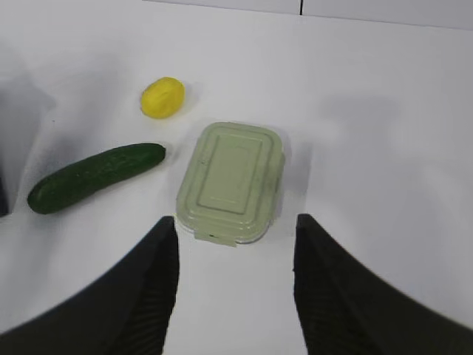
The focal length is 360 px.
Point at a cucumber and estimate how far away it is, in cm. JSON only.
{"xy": [89, 175], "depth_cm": 43.9}
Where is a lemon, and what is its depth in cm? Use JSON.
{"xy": [163, 97], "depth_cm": 49.4}
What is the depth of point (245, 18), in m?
0.61
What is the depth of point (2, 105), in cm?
56.6
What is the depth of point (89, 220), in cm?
45.4
